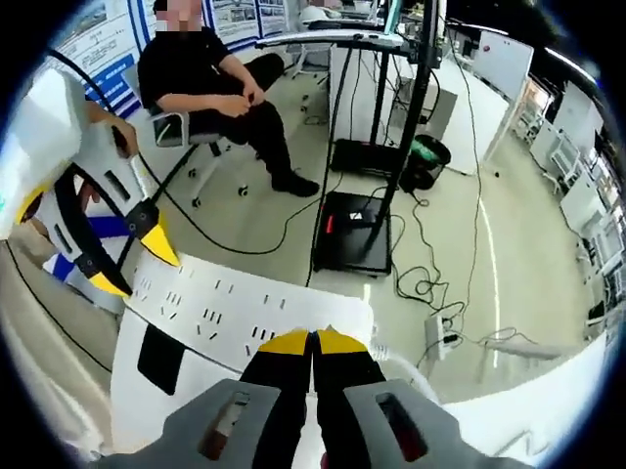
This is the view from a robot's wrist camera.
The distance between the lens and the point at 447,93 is 0.836 m.
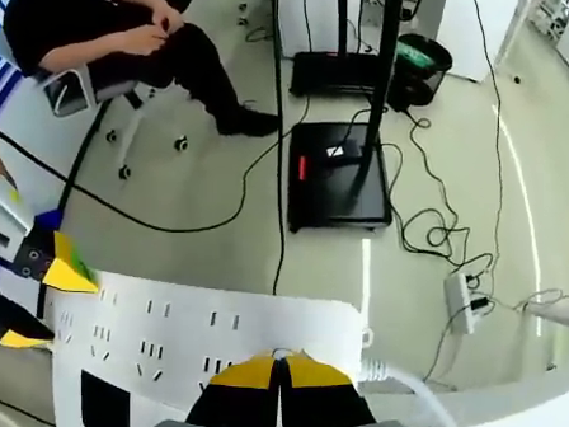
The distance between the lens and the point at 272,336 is 0.121 m.
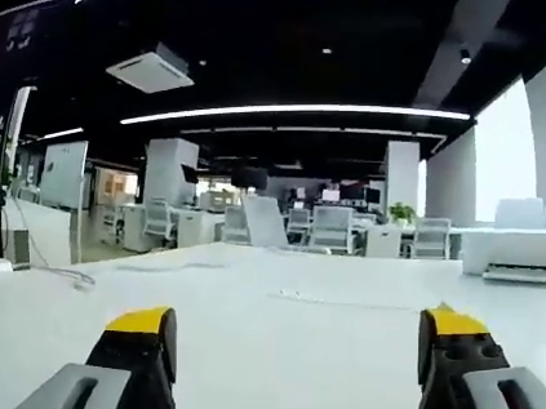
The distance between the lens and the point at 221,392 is 0.211 m.
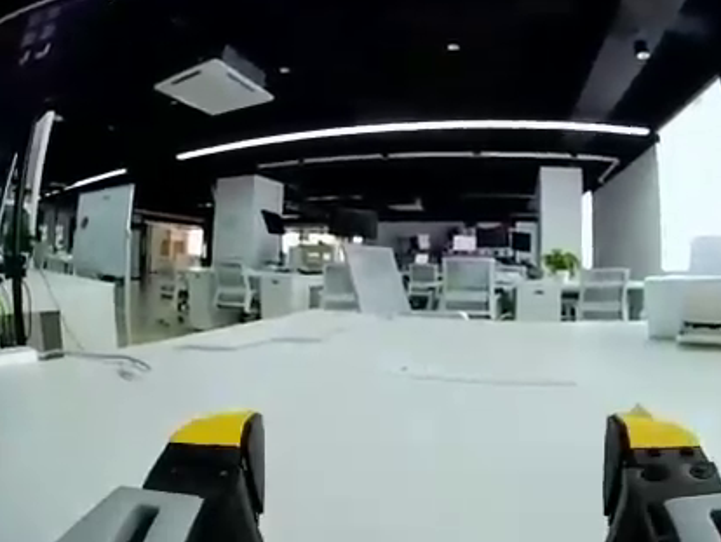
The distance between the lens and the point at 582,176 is 4.865 m.
